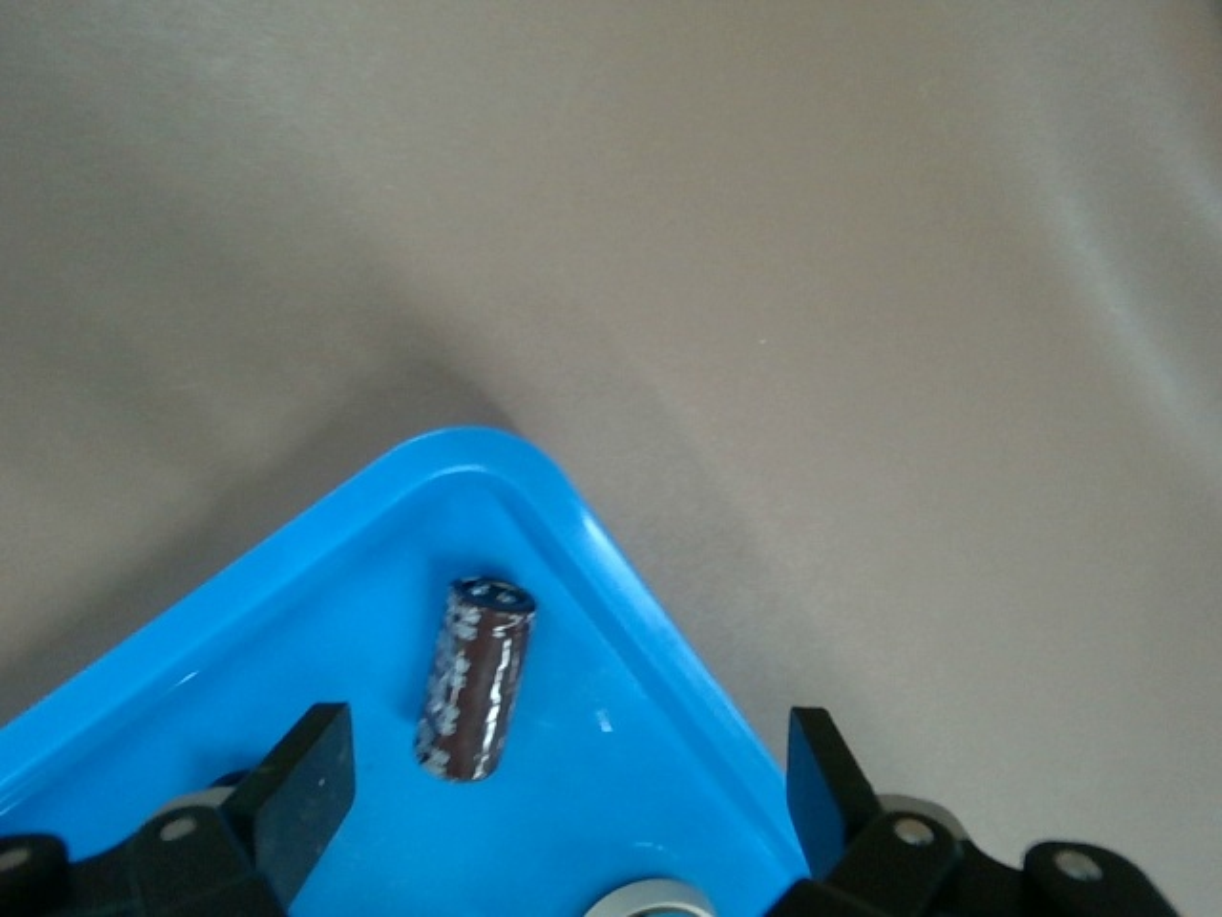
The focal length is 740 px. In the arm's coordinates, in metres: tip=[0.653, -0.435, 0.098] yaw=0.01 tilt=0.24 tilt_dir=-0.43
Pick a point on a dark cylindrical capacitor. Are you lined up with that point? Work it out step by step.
Dark cylindrical capacitor: pixel (489, 612)
Going straight down, the gripper lands at: (533, 621)
Offset right in the picture: about -0.014 m
Offset up in the picture: about 0.007 m
Picture right, in the arm's axes = (cos(yaw), sin(yaw)) = (cos(0.01), sin(0.01)) = (1.000, 0.010)
Picture up, in the arm's axes = (-sin(yaw), cos(yaw)) = (-0.010, 1.000)
Move = offset right * picture right + offset up * picture up = -0.014 * (1.000, 0.010) + 0.007 * (-0.010, 1.000) = (-0.014, 0.007) m
Target = tip + move = (0.653, -0.435) + (-0.014, 0.007) = (0.639, -0.428) m
Length of the move = sqrt((-0.014)^2 + 0.007^2) = 0.016 m
Lined up (within 0.02 m)? 0.016 < 0.02, so yes
